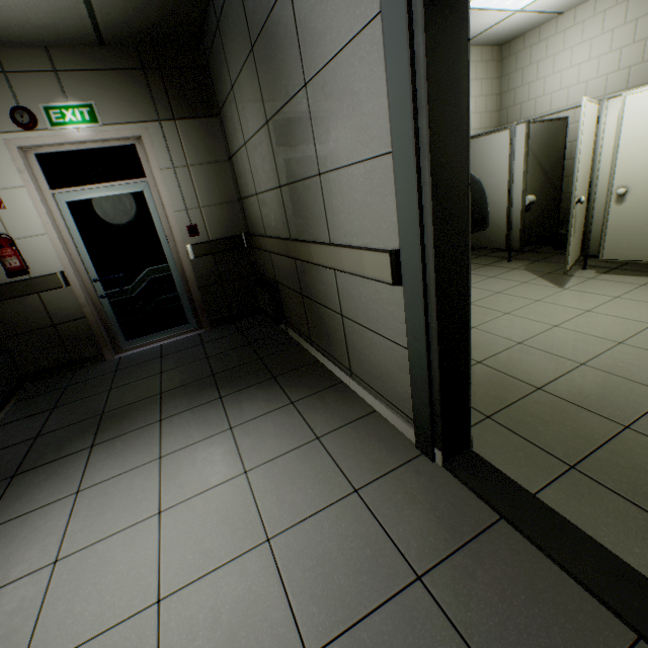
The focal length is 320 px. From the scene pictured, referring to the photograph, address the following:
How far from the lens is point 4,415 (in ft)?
10.6

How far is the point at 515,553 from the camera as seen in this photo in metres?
1.34

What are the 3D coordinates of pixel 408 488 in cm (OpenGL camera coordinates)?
(45, -87, -171)

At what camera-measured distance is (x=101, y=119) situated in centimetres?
355

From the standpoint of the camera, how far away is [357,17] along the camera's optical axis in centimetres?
137

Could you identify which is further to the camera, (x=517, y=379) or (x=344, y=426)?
(x=517, y=379)

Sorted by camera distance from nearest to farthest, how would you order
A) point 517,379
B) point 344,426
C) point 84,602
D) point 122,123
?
point 84,602 → point 344,426 → point 517,379 → point 122,123

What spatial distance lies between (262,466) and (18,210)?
3.84m

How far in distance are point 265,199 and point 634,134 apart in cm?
393

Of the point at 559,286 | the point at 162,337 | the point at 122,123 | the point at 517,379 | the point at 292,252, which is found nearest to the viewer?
the point at 517,379

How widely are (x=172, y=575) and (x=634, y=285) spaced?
4936mm

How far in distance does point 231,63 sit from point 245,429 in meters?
3.22

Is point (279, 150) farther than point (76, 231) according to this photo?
No

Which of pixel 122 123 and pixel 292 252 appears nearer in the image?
pixel 292 252

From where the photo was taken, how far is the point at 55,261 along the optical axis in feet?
12.1

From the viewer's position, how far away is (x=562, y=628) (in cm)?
111

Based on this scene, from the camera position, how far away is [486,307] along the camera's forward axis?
3729 mm

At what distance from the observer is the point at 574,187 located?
344 cm

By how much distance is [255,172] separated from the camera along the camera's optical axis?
3.30 metres

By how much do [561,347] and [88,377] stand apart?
16.0 ft

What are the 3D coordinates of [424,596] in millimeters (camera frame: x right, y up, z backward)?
(391, -1060, -1259)

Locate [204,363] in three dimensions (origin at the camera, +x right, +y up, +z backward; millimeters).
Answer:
(-1328, -443, -3586)

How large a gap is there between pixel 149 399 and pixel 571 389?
345 centimetres
